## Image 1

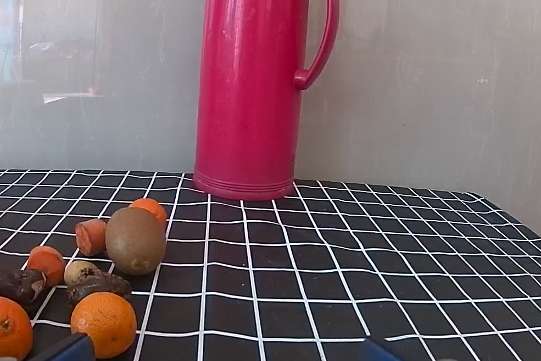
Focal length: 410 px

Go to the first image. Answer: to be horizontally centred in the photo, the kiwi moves right.
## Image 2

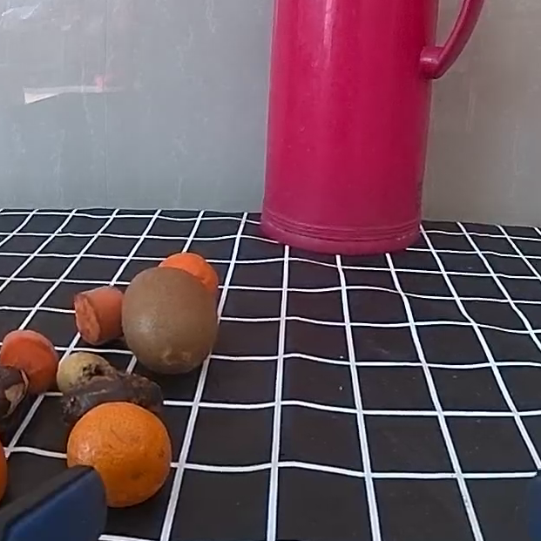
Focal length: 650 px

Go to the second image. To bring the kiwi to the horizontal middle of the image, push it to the right.
